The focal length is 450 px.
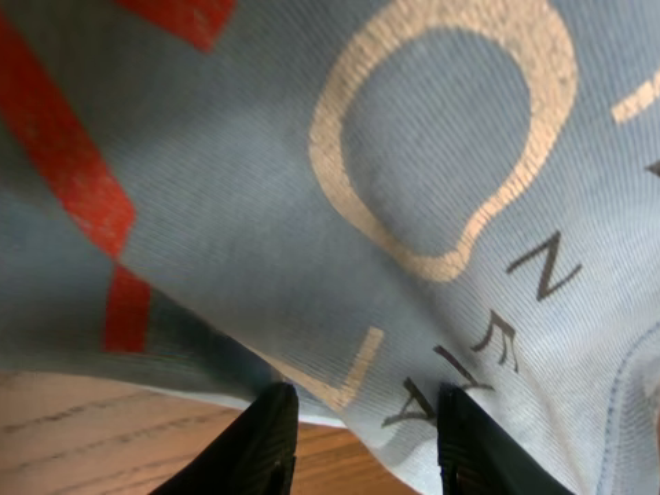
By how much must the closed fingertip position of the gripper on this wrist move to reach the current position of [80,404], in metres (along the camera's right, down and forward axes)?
(-0.067, 0.003, 0.016)

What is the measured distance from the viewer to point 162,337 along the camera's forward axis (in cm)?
7.9

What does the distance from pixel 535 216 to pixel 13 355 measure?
8.3cm

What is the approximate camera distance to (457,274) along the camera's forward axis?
2.59 inches

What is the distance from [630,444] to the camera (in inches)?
4.55

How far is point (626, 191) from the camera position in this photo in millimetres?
61

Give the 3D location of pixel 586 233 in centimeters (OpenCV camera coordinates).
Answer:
(3.9, -0.2, 6.5)

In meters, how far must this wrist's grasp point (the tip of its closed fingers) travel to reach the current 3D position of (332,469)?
0.090

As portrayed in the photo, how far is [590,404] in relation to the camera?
0.342 feet

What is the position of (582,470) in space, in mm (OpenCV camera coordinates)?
(69, 61, 115)

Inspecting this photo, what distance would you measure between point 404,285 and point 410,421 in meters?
0.035

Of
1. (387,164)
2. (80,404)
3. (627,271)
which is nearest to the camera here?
(387,164)

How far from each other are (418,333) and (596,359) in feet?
0.162

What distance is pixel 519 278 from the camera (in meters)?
0.068

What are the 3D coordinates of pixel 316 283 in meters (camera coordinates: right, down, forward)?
(-0.002, 0.005, 0.066)

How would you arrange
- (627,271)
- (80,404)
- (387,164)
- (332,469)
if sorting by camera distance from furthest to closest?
(332,469)
(80,404)
(627,271)
(387,164)

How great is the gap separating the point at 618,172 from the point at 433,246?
2.7 cm

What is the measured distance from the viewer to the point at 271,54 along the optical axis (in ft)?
0.154

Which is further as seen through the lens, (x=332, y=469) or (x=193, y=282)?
(x=332, y=469)

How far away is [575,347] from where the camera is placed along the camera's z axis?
8.7 centimetres

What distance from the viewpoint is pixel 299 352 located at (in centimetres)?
7.2

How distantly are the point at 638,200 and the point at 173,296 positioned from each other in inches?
2.71

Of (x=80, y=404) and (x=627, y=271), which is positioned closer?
(x=627, y=271)

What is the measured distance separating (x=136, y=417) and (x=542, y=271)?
10.5 cm

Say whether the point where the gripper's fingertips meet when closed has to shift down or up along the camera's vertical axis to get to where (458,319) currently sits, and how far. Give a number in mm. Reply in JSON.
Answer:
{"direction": "up", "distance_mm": 22}

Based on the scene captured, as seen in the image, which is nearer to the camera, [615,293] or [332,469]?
[615,293]

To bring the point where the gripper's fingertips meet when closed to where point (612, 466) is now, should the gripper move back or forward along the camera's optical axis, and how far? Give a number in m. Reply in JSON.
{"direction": "forward", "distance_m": 0.022}
